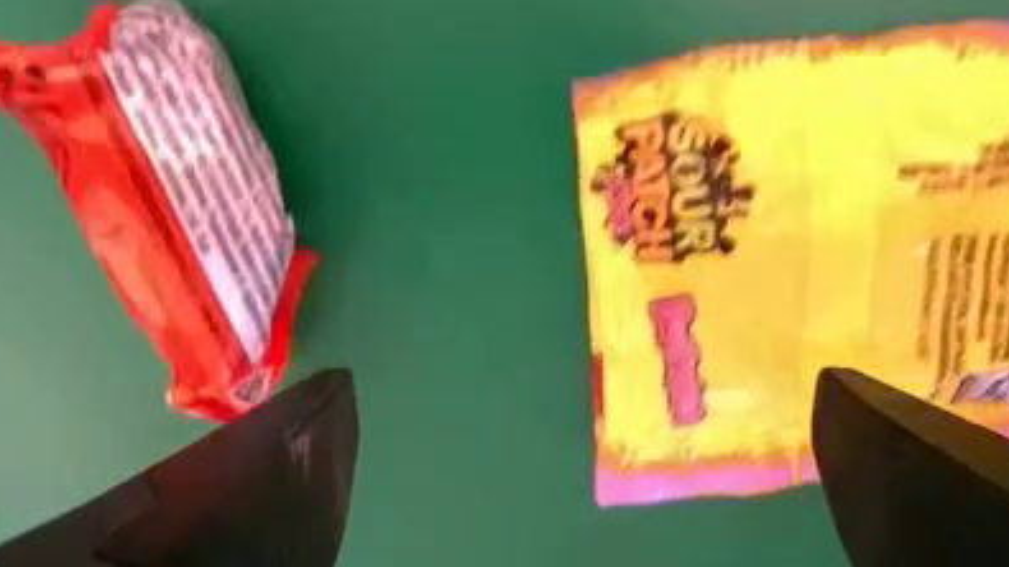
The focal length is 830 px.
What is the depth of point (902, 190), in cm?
12.8
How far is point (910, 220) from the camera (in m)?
0.129
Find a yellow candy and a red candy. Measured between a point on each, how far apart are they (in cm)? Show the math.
Yellow candy: pixel (836, 284), depth ~ 13.2 cm
Red candy: pixel (159, 195), depth ~ 11.6 cm
Gap across the image ~ 10.2 cm
Depth gap = 13.2 - 11.6 = 1.6 cm
Distance = sqrt(gap across the image**2 + depth gap**2) = sqrt(10.2**2 + 1.6**2) = 10.3 cm
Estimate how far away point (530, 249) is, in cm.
14.0
